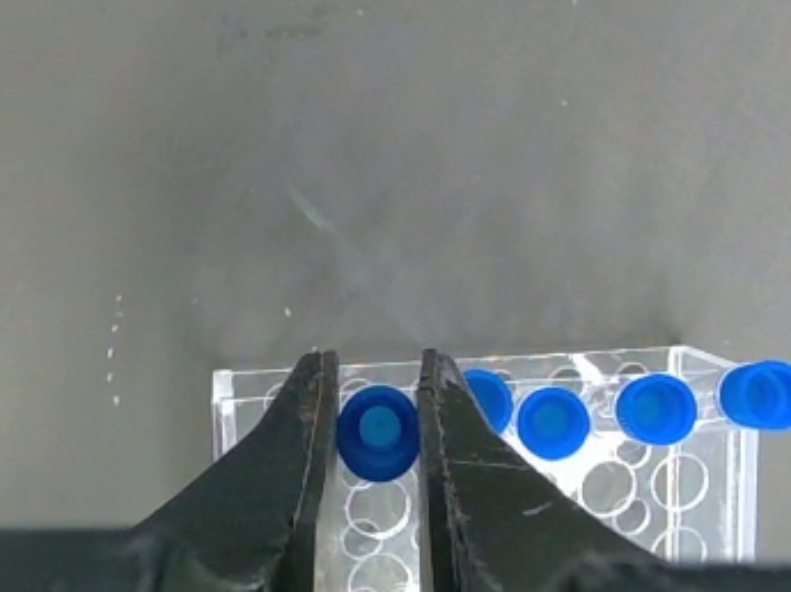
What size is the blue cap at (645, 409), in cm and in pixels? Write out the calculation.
True span: about 1.4 cm
Edge pixels: (615, 409), (695, 409)
Apparent span = 695 - 615 = 80 px
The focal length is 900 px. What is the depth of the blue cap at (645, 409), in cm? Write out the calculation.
Depth = focal length * true span / apparent span = 900 * 1.4 / 80 = 15.8 cm
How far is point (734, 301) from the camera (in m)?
0.254
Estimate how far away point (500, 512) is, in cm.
8.2
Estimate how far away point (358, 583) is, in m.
0.240
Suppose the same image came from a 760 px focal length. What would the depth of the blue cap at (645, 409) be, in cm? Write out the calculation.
Depth = focal length * true span / apparent span = 760 * 1.4 / 80 = 13.3 cm
